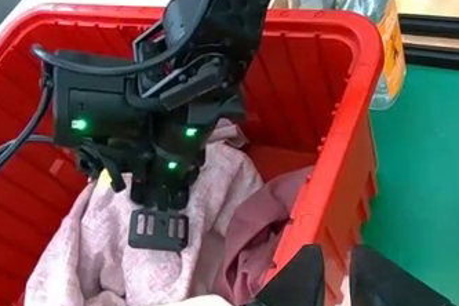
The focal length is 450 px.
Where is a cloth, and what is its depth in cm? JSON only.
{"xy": [259, 219], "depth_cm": 42.3}
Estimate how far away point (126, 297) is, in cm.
45.4
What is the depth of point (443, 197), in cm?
48.5
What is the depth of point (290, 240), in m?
0.282
